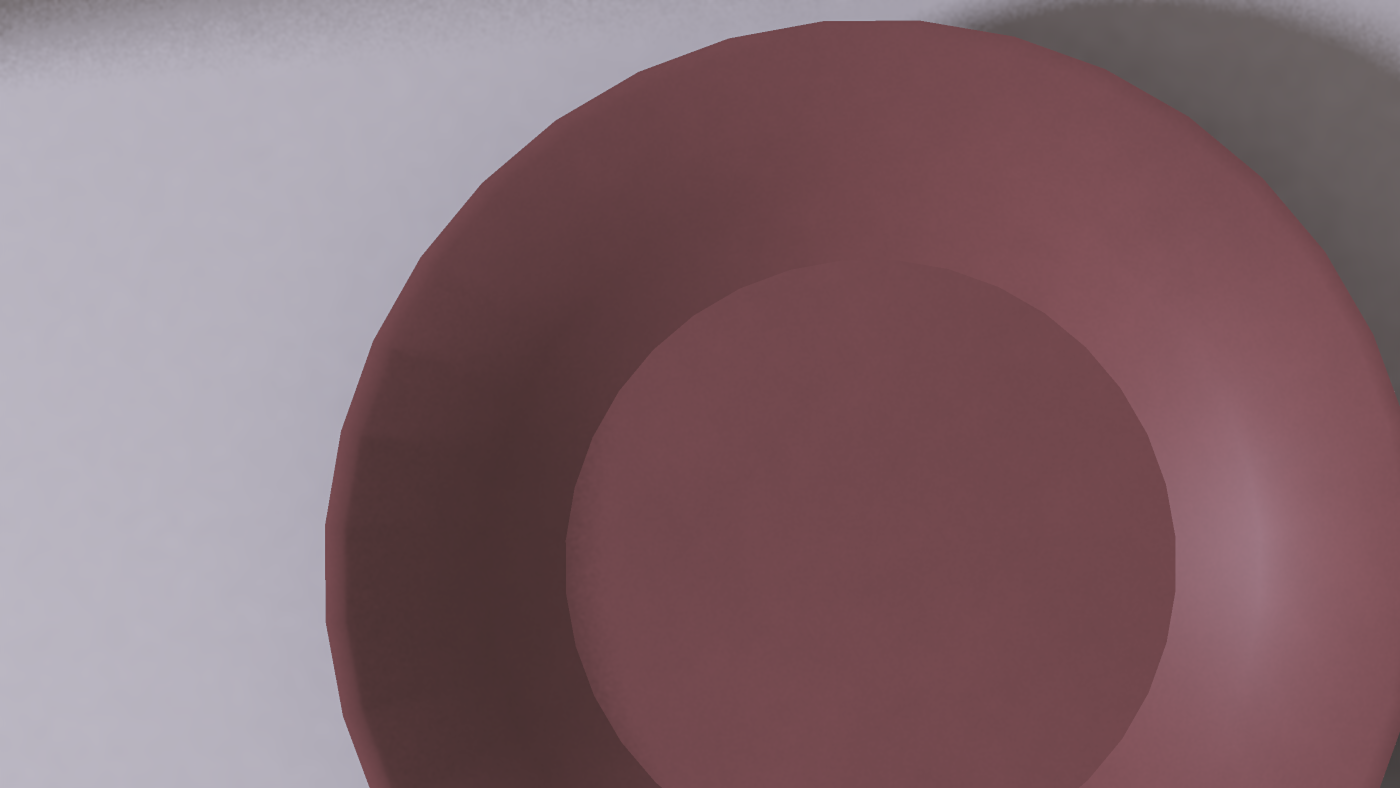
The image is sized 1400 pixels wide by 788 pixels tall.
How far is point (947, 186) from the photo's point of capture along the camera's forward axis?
0.888 metres

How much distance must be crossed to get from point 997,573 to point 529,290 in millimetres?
93

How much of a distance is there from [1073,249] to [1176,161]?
25 millimetres

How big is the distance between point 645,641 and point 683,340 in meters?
0.051

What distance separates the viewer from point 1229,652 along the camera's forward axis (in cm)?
89.0

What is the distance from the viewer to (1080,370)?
89.4 cm

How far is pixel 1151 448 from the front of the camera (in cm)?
89.4

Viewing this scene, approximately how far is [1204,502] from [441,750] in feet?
0.443

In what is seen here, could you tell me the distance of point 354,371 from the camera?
2.947 ft

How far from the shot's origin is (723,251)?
0.891 metres

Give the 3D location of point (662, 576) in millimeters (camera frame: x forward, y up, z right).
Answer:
(895, -31, -6)

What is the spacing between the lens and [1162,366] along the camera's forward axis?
0.891m

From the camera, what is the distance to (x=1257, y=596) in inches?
35.00

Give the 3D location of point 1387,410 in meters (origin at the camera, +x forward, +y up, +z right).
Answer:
(0.875, -0.003, 0.114)

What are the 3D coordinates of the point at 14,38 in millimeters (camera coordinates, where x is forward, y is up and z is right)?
(897, 60, -116)

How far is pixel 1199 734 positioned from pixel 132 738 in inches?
7.13

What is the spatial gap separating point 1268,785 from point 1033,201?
0.105 m

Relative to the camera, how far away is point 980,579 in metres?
0.895
